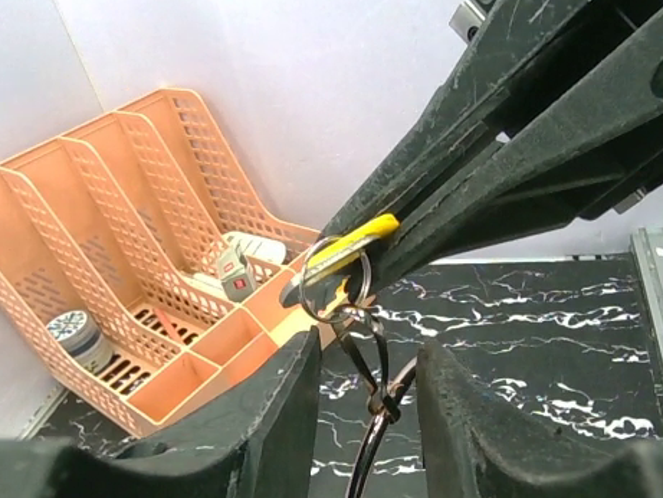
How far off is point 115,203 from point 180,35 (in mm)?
233

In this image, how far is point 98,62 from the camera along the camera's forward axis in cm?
81.9

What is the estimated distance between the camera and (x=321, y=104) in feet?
2.460

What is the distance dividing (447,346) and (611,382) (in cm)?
18.2

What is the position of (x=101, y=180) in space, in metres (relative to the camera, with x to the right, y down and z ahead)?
(-0.284, -0.084, 0.723)

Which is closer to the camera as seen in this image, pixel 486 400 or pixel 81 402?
pixel 486 400

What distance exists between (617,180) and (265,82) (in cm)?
68.1

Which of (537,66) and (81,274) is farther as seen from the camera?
(81,274)

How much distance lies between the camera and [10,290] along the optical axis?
25.05 inches

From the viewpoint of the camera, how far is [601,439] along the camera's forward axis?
0.504m

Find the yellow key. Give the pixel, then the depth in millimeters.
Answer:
(358, 235), 133 millimeters

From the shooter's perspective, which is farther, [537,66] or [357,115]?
[357,115]

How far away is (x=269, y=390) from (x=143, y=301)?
0.793 m

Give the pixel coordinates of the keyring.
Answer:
(377, 393)

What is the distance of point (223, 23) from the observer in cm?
72.9

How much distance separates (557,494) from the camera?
4.1 centimetres

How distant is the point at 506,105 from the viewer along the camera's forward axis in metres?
0.115

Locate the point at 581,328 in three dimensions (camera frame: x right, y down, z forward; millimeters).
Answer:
(288, 92, 625)

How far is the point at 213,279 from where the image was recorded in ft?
2.743
